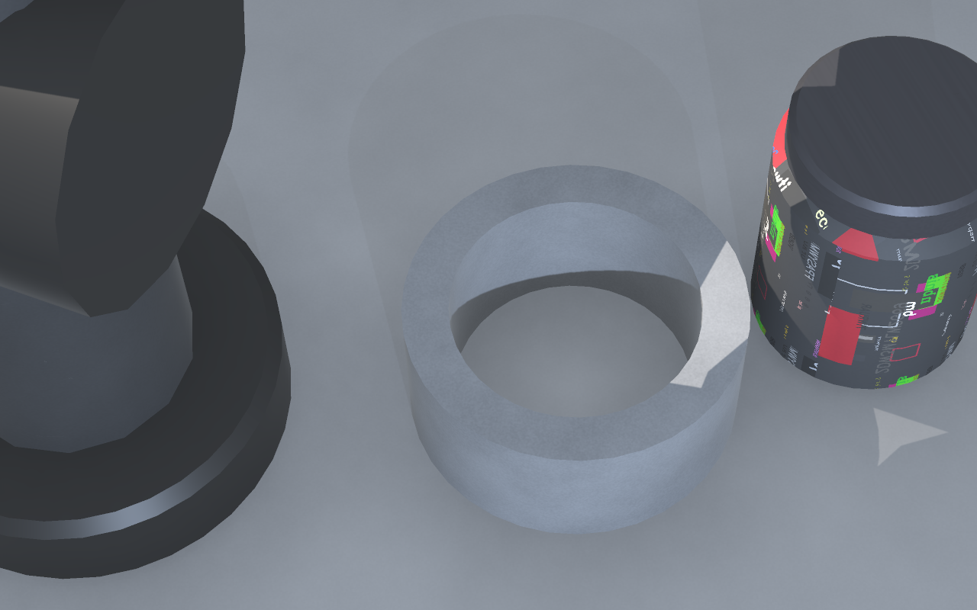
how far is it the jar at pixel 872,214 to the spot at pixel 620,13 around 19.2 centimeters
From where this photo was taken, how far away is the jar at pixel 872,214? around 57.2 centimeters
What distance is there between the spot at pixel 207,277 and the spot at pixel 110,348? around 7.2 centimeters
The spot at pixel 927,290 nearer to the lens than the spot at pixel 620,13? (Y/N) Y
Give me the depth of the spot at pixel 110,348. around 57.1 centimeters
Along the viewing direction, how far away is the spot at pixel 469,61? around 72.6 centimeters
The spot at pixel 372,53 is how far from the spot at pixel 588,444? around 20.2 centimeters
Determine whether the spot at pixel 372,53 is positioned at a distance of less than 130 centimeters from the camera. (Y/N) Y
